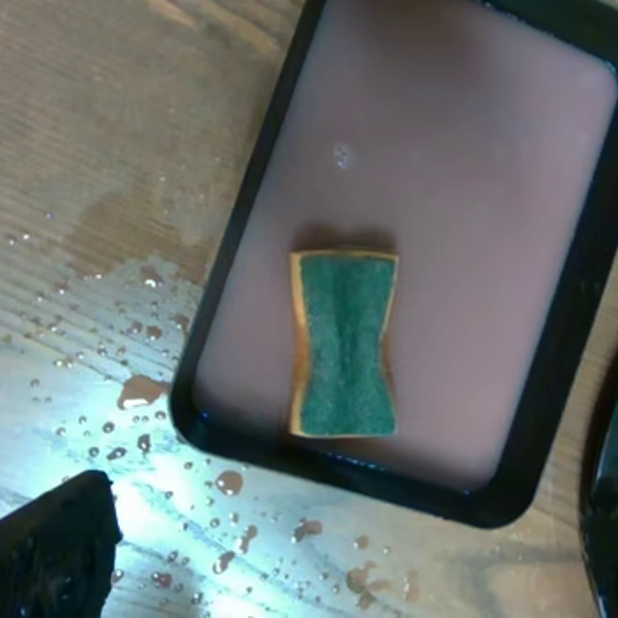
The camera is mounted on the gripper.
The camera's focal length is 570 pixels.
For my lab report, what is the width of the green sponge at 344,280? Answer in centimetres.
4.5 centimetres
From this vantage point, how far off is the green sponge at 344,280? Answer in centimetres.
27.9 centimetres
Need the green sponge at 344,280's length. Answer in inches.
3.6 inches
